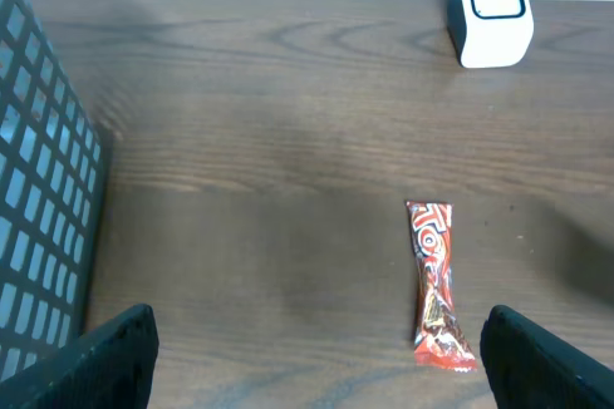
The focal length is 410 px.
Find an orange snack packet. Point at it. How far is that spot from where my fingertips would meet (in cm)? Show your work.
Where the fingertips would meet: pixel (313, 327), depth: about 9.5 cm
Orange snack packet: pixel (443, 351), depth: about 35.3 cm
Forward = object depth - fingertip depth = 35.3 - 9.5 = 25.8 cm
Right of the fingertips: about 11.1 cm
Down from the fingertips: about 11.3 cm
Straight-line distance = sqrt(forward^2 + right^2 + down^2) = sqrt(25.8^2 + 11.1^2 + 11.3^2) = 30.3 cm
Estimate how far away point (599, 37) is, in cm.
59.2
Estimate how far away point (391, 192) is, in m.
0.464
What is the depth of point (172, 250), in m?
0.428
